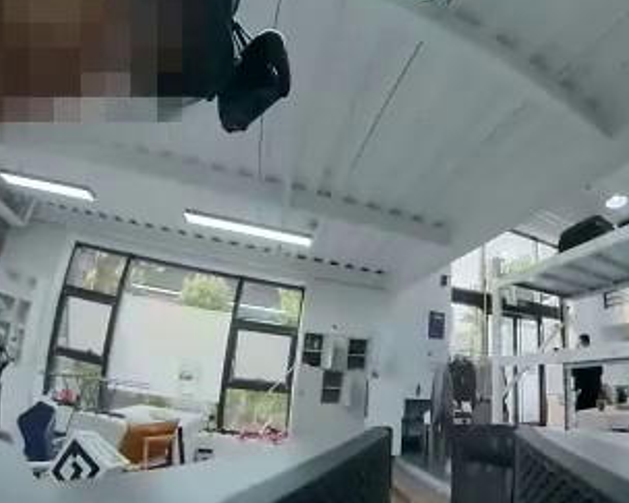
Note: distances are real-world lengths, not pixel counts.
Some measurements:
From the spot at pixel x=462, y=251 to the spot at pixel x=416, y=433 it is 8.9 ft.
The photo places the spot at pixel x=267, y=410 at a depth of 14.3 ft.
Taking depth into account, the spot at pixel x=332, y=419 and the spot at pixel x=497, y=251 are 15.7 ft apart.
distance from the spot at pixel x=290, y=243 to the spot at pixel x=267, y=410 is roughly 7.8 ft
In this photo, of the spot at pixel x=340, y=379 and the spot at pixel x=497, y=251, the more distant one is the spot at pixel x=497, y=251.
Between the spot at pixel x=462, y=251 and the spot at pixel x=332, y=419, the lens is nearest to the spot at pixel x=462, y=251.
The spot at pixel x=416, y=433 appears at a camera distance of 12.4 ft.
